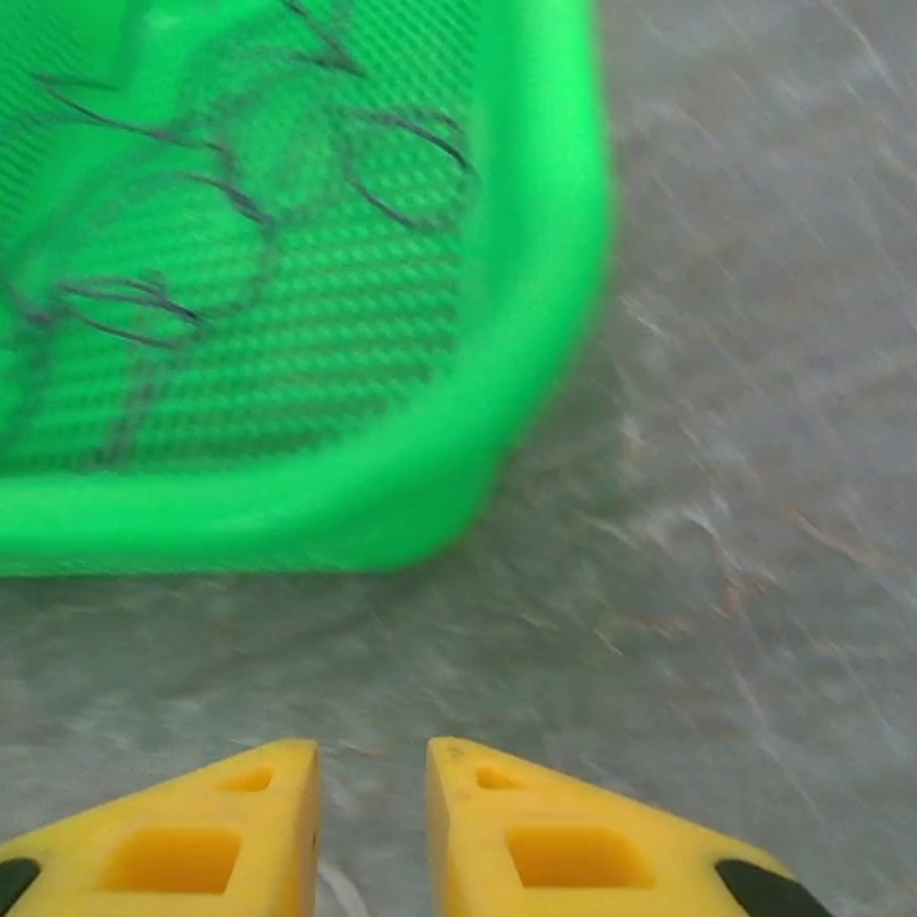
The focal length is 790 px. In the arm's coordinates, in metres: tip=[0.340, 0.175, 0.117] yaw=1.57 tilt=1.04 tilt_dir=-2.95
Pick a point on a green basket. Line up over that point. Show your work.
Green basket: pixel (102, 283)
Spot straight below the gripper: (519, 864)
Error right in the image ~ -0.139 m
Error up in the image ~ 0.209 m
Image right, in the arm's axes = (cos(yaw), sin(yaw)) = (cos(1.57), sin(1.57)) = (0.001, 1.000)
Image up, in the arm's axes = (-sin(yaw), cos(yaw)) = (-1.000, 0.001)
Move = error right * image right + error up * image up = -0.139 * (0.001, 1.000) + 0.209 * (-1.000, 0.001) = (-0.209, -0.139) m
Goal = tip + move = (0.340, 0.175) + (-0.209, -0.139) = (0.131, 0.036) m
Length of the move = sqrt((-0.209)**2 + (-0.139)**2) = 0.251 m
Lined up to begin with (within 0.02 m)? 0.251 >= 0.02, so no
